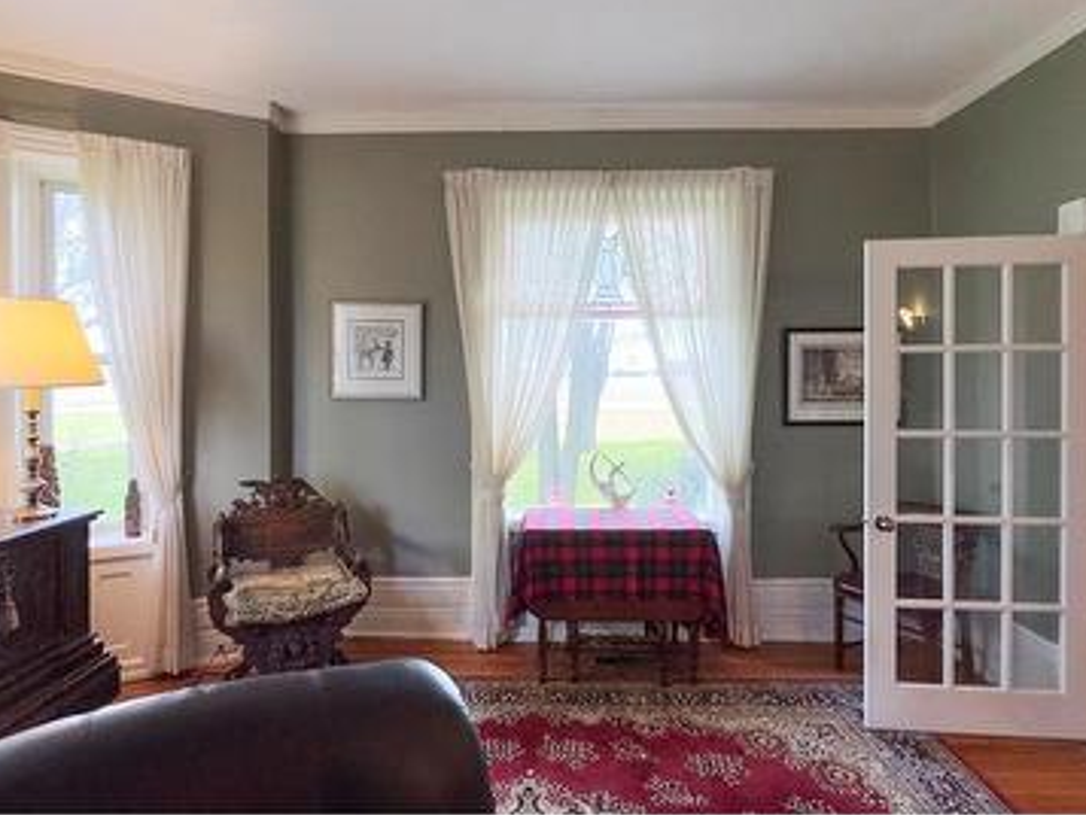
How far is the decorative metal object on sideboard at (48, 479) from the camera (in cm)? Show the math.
Edges: (49, 443), (49, 507)
True size ≈ 25.2 cm
Apparent size = 507 - 443 = 64 px
Focal length ≈ 630 px
Depth = focal length · true size / apparent size = 630 · 25.2 / 64 = 248.1 cm
